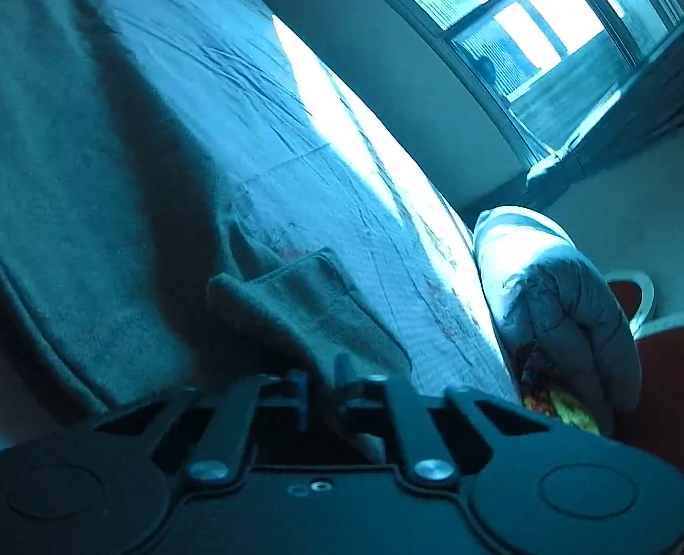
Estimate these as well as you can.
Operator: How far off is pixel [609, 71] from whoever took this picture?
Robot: 148.3 cm
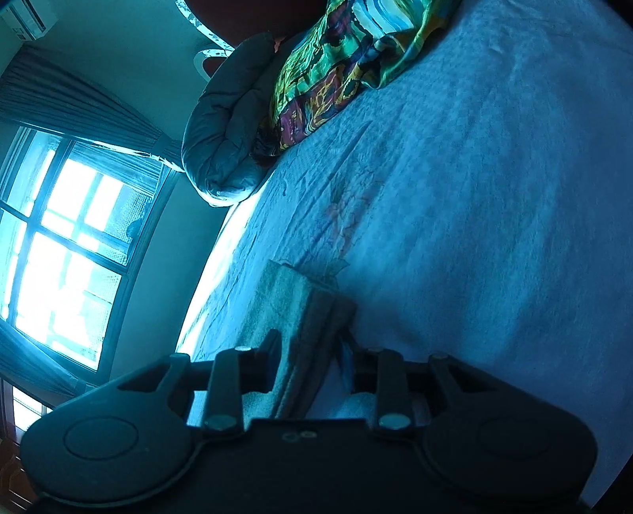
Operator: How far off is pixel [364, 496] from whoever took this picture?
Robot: 3.8 cm
